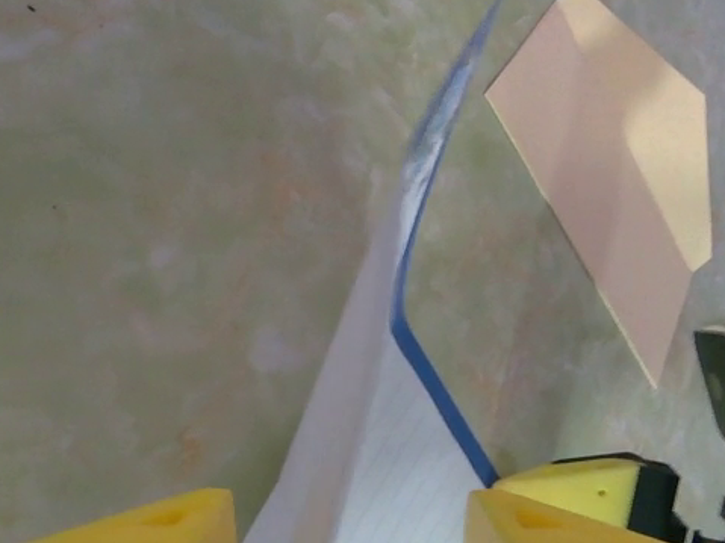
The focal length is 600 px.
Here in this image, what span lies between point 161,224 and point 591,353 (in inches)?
9.91

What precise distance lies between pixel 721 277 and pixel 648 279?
13.5 cm

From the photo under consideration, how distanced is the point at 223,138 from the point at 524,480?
0.188 m

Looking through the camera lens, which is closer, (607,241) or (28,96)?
(28,96)

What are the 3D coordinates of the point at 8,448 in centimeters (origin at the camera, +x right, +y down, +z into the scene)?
(-8.9, 4.4, 14.3)

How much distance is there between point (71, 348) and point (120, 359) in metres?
0.013

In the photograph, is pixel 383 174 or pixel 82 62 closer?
pixel 82 62

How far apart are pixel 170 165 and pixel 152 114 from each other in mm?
16

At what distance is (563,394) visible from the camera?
310 millimetres

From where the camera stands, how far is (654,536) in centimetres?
24.2

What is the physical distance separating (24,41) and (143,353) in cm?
9.1

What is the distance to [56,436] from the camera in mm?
151

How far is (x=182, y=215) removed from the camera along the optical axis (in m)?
0.183

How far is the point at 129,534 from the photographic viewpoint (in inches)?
2.84

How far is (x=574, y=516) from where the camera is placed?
8.0 centimetres

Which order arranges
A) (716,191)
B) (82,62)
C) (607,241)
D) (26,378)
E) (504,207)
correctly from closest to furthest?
(26,378) < (82,62) < (504,207) < (607,241) < (716,191)

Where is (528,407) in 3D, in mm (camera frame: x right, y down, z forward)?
(81, 66, 289)

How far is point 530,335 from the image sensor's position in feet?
0.974

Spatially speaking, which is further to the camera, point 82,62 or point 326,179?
point 326,179

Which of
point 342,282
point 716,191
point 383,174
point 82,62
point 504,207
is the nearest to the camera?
point 82,62

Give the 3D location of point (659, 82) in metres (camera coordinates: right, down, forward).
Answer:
(0.189, -0.121, 0.389)

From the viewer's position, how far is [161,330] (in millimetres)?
174

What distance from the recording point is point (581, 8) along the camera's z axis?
1.212 feet
